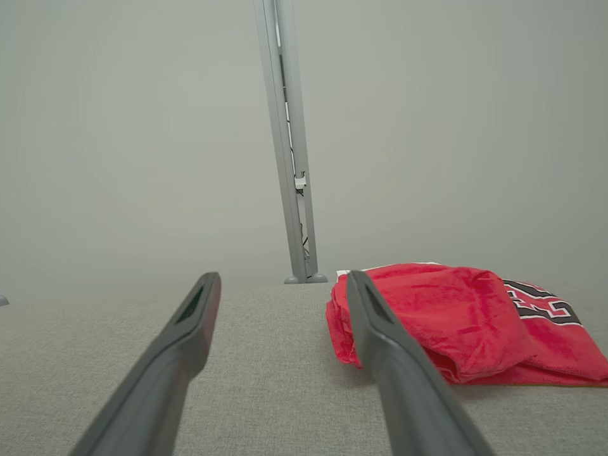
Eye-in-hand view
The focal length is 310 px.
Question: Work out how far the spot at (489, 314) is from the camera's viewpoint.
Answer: 278 mm

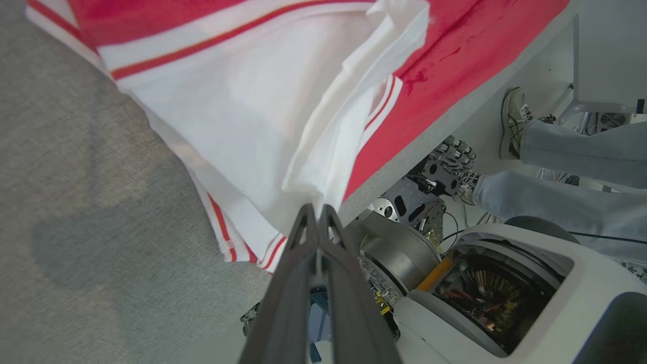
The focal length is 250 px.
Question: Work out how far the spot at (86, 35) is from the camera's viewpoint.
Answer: 101 mm

